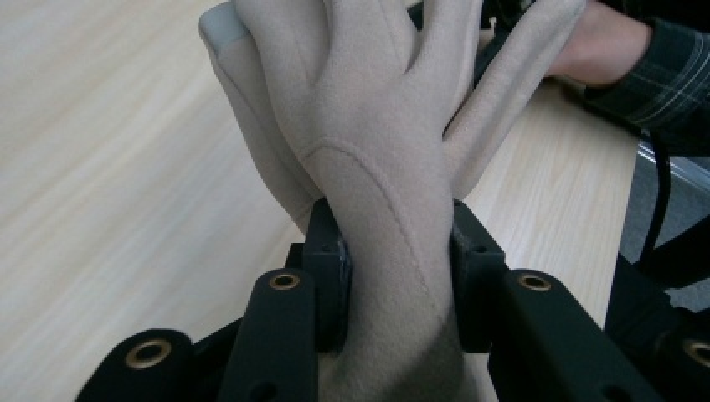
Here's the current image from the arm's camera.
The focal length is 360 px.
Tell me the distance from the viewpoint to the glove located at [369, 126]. Roughly 0.090 m
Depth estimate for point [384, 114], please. Roughly 0.092 m
